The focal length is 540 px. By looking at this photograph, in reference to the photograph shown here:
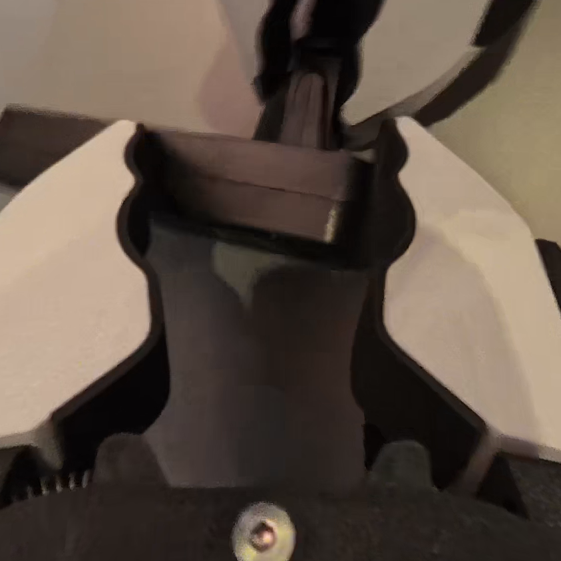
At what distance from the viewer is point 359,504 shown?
5.8 cm

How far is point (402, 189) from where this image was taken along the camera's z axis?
101mm

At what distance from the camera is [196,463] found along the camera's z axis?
0.187m

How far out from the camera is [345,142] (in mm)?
153

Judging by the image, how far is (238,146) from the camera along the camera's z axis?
0.417 ft

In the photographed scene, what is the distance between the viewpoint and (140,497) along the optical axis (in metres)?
0.058
